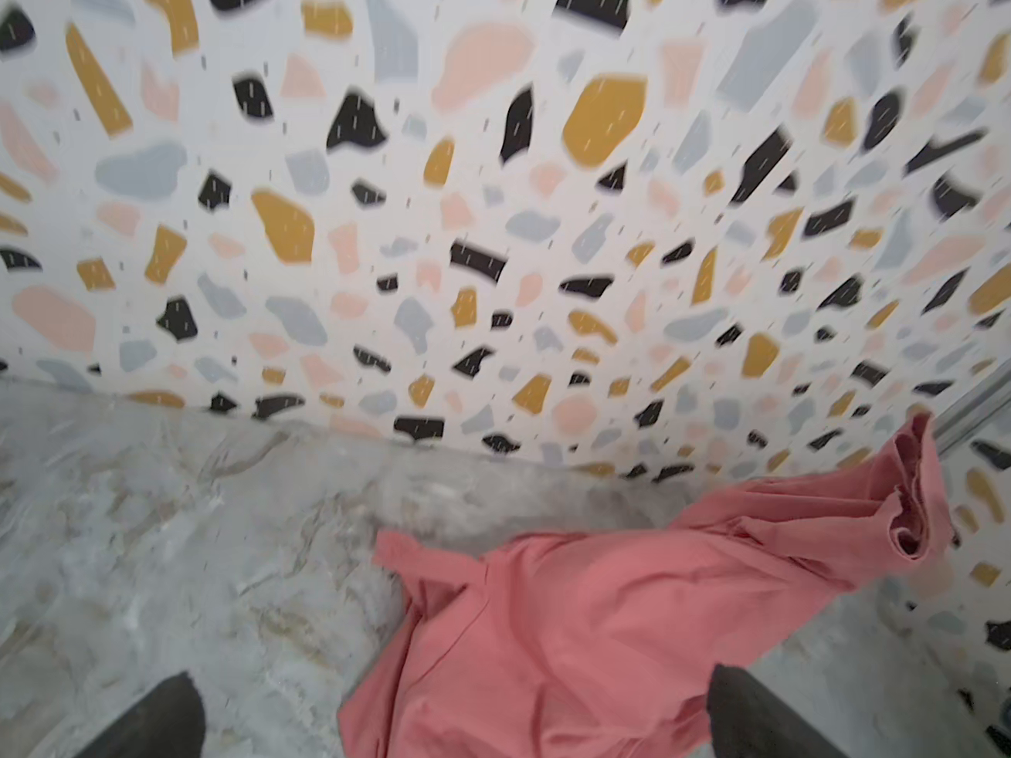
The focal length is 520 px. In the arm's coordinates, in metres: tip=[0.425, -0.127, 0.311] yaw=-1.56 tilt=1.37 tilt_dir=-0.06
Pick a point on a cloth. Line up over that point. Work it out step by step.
Cloth: at (525, 702)
Where the gripper would land: below the image
Offset right in the image ≈ 0.150 m
Offset up in the image ≈ 0.129 m
Image right, in the arm's axes = (cos(yaw), sin(yaw)) = (cos(-1.56), sin(-1.56)) = (0.011, -1.000)
Image up, in the arm's axes = (-sin(yaw), cos(yaw)) = (1.000, 0.011)
Move = offset right × image right + offset up × image up = 0.150 × (0.011, -1.000) + 0.129 × (1.000, 0.011) = (0.131, -0.149) m
New position = tip + move = (0.425, -0.127) + (0.131, -0.149) = (0.556, -0.276) m
Length of the move = √(0.131² + (-0.149)²) = 0.198 m
Lined up to begin with (within 0.02 m)? 0.198 ≥ 0.02, so no
